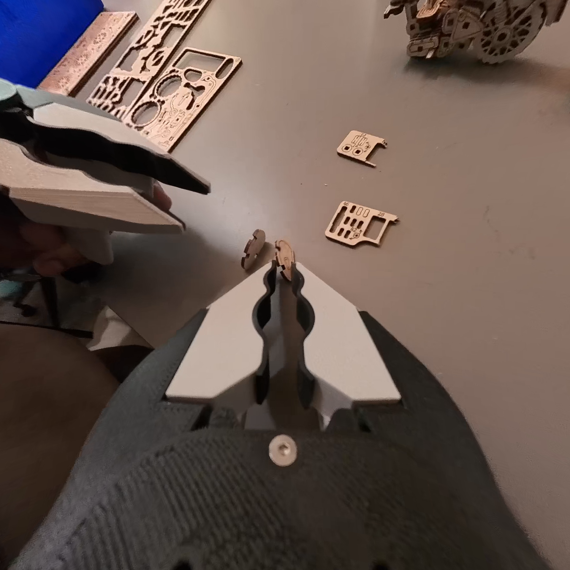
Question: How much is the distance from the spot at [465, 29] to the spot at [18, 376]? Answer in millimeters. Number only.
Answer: 361

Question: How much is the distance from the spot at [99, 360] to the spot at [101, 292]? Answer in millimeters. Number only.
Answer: 57

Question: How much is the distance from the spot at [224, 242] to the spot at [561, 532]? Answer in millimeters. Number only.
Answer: 220

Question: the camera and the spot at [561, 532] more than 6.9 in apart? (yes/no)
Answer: no

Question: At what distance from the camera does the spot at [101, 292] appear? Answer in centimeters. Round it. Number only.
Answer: 20

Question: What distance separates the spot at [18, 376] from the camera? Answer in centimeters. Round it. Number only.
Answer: 15

